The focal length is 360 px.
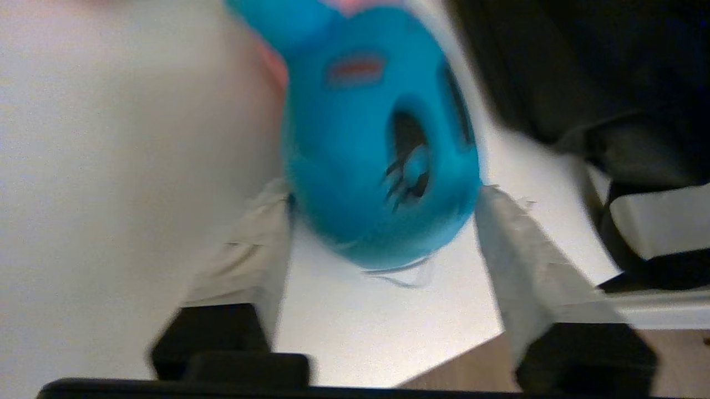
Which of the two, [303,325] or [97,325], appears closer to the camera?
[97,325]

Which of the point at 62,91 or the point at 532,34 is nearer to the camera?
the point at 62,91

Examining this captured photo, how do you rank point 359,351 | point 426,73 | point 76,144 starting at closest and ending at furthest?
point 426,73 → point 76,144 → point 359,351

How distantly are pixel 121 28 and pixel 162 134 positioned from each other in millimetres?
60

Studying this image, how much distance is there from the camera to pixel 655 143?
267 millimetres

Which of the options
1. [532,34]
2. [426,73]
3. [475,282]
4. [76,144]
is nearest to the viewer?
[426,73]

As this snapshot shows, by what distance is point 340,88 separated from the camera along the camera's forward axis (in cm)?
12.2

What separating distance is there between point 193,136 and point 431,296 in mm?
155

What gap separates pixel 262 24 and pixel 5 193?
0.376 ft

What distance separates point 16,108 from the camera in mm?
143

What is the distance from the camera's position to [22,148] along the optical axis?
140 mm

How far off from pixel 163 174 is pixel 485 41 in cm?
25.2

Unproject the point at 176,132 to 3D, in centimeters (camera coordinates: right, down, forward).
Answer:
(-8.6, -3.5, 17.1)

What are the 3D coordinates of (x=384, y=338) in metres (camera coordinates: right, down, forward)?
(0.015, 0.070, 0.187)

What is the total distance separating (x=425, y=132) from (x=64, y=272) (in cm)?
14.2

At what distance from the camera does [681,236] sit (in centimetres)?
29.8

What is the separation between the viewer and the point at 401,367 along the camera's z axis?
18.6 centimetres

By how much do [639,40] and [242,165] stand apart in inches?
11.30

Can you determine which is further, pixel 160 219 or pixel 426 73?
pixel 160 219

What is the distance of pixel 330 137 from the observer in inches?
4.78

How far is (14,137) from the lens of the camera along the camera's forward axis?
0.459 ft

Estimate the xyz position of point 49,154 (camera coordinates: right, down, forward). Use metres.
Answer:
(-0.124, -0.021, 0.143)

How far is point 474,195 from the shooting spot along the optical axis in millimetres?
138
